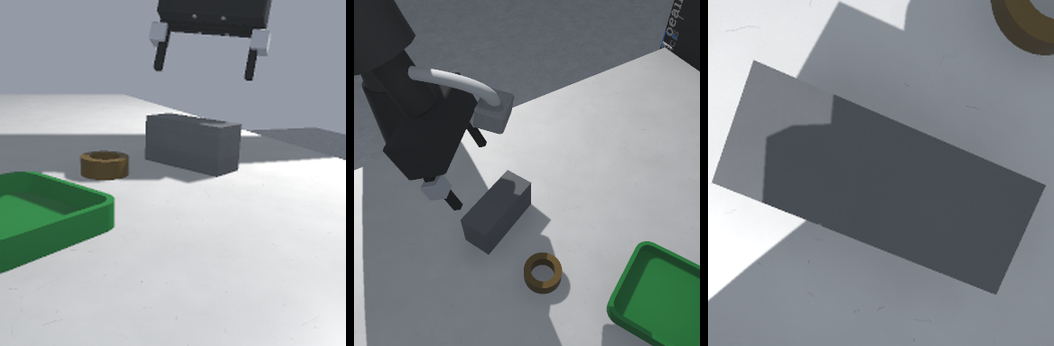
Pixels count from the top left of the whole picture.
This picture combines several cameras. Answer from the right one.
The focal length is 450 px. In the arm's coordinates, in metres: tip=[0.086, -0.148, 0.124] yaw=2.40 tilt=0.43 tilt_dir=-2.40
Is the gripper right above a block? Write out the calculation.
Block: pixel (874, 179)
Spot straight below the gripper: (884, 244)
Gap right in the picture ~ -0.001 m
Gap up in the picture ~ 0.032 m
Picture right, in the arm's axes = (cos(yaw), sin(yaw)) = (cos(2.40), sin(2.40)) = (-0.737, 0.675)
Picture up, in the arm's axes = (-sin(yaw), cos(yaw)) = (-0.675, -0.737)
Move = gap right * picture right + gap up * picture up = -0.001 * (-0.737, 0.675) + 0.032 * (-0.675, -0.737) = (-0.021, -0.024) m
New position = tip + move = (0.086, -0.148) + (-0.021, -0.024) = (0.065, -0.172) m
Distance to move = sqrt((-0.021)**2 + (-0.024)**2) = 0.032 m
Lined up (within 0.02 m)? 0.032 >= 0.02, so no
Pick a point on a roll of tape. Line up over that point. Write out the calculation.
Roll of tape: pixel (1045, 30)
Spot straight below the gripper: (884, 244)
Gap right in the picture ~ 0.067 m
Gap up in the picture ~ 0.088 m
Picture right, in the arm's axes = (cos(yaw), sin(yaw)) = (cos(2.40), sin(2.40)) = (-0.737, 0.675)
Picture up, in the arm's axes = (-sin(yaw), cos(yaw)) = (-0.675, -0.737)
Move = gap right * picture right + gap up * picture up = 0.067 * (-0.737, 0.675) + 0.088 * (-0.675, -0.737) = (-0.109, -0.020) m
New position = tip + move = (0.086, -0.148) + (-0.109, -0.020) = (-0.023, -0.168) m
Distance to move = sqrt((-0.109)**2 + (-0.020)**2) = 0.111 m
Lined up already (within 0.02 m)? 0.111 >= 0.02, so no
